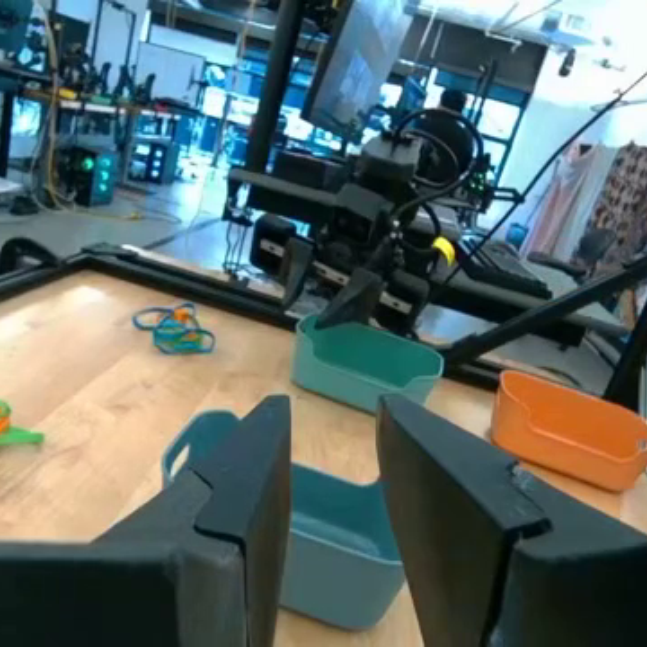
Q: How much up-down offset separates the blue plastic tub at pixel (344, 565) from the TCP's approach line in the tool frame? Tell me briefly.
A: Just 16.0 cm down.
Q: How deep is the blue plastic tub at pixel (344, 565) relative to the fingertips, in the gripper's pointing direction? Tell me briefly.
A: About 14.2 cm.
Q: Where does the blue plastic tub at pixel (344, 565) sit laterally compared with the fingertips? Tell me briefly.
A: 2.2 cm right, approximately.
